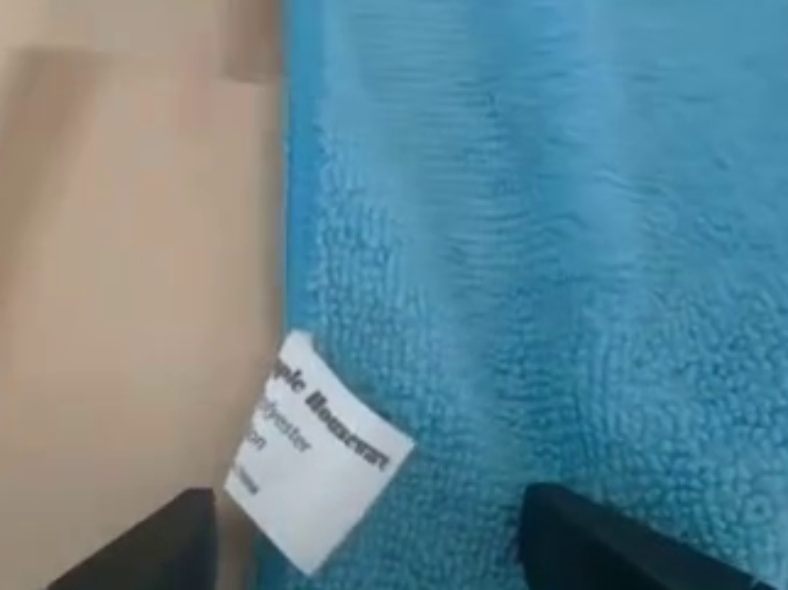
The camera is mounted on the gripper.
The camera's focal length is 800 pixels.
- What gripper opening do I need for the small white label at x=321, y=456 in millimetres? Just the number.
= 22
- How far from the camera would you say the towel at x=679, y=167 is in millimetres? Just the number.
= 126
